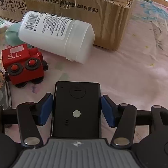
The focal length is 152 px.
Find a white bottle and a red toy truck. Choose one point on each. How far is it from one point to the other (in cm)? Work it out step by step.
White bottle: pixel (58, 36), depth ≈ 15.7 cm
Red toy truck: pixel (23, 65), depth ≈ 17.0 cm
Offset across the image ≈ 5.2 cm
Depth offset = 17.0 - 15.7 = 1.3 cm
Total distance = √(offset across the image² + depth offset²) = √(5.2² + 1.3²) = 5.4 cm
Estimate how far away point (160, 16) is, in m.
0.304
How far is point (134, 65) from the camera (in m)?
0.207
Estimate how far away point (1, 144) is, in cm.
4.9
